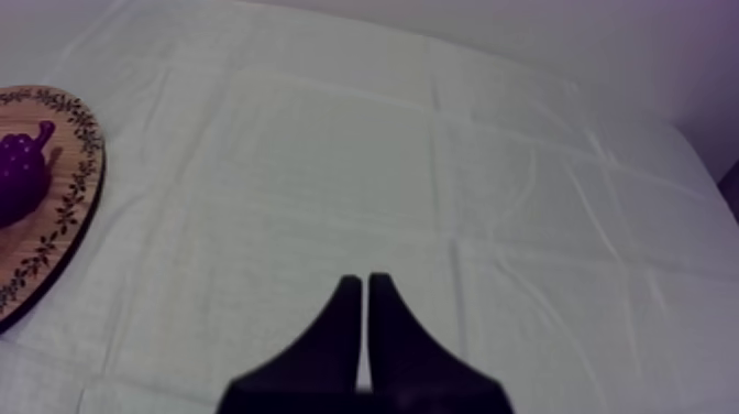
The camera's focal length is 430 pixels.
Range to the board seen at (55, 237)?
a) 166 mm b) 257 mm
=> b) 257 mm
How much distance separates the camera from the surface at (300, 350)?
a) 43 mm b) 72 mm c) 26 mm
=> b) 72 mm
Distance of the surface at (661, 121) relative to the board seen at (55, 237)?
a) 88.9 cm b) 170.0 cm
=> a) 88.9 cm
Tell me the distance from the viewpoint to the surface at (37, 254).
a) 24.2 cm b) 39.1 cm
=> a) 24.2 cm
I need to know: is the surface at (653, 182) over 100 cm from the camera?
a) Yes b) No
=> b) No
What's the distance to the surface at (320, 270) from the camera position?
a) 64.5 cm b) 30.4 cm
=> b) 30.4 cm
